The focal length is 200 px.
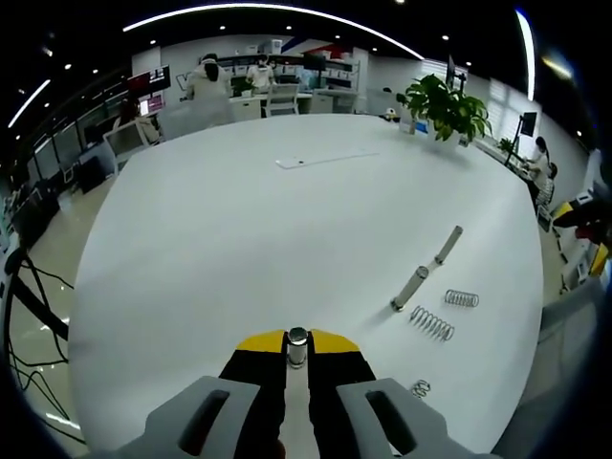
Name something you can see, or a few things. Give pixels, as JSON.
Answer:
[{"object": "pin", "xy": [297, 347]}]

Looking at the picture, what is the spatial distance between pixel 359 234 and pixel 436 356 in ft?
0.59

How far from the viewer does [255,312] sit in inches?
7.08

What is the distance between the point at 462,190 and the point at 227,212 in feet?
1.84

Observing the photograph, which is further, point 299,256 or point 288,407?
point 299,256

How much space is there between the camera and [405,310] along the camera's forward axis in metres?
0.18

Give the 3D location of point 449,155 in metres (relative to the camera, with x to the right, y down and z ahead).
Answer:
(0.652, -0.364, 0.655)

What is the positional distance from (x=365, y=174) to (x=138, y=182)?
1.875 ft

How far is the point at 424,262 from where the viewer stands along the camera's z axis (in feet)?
0.75

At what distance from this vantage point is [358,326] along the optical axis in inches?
6.73

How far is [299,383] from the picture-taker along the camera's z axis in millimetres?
132

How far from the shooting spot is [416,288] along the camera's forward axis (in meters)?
0.15

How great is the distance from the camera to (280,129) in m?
0.67

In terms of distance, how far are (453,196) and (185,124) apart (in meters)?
1.19

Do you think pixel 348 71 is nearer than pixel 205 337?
No

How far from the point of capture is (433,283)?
203mm

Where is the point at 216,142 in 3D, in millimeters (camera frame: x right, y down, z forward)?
(-281, -321, 577)

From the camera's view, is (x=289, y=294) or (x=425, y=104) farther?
(x=425, y=104)
